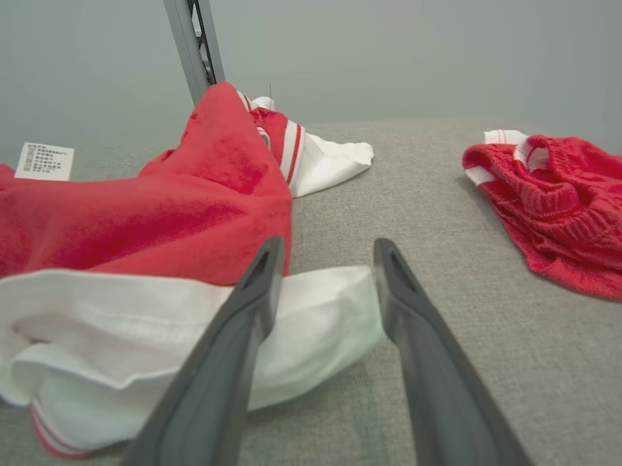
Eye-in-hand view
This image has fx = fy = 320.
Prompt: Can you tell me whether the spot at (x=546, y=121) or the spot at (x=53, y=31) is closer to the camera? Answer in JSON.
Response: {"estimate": "spot at (x=53, y=31)"}

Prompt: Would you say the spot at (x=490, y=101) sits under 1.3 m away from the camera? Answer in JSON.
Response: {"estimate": true}

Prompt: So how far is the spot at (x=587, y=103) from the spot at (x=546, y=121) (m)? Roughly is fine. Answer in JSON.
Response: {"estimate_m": 0.09}

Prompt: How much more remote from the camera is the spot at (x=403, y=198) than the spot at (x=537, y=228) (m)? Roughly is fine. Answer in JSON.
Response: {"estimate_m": 0.06}

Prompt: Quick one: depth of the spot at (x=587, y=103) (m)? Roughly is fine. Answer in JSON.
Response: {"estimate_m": 0.63}

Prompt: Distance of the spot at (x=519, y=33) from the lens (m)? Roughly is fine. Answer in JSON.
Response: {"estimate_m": 0.56}

